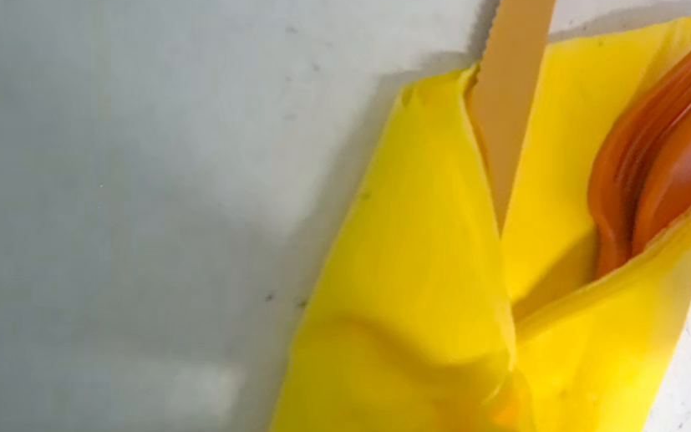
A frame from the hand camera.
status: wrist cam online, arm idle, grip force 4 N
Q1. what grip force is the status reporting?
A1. 4 N

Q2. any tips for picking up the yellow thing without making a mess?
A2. Support it from underneath and keep it level so nothing slides out of the open folds.

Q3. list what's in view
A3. A folded yellow napkin or wrap, a pale orange serrated knife, and some darker orange plastic utensils on a whitish-grey surface.

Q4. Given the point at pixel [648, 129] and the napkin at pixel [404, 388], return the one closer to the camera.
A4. napkin

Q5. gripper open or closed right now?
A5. Can't tell, no gripper fingers are visible in this frame.

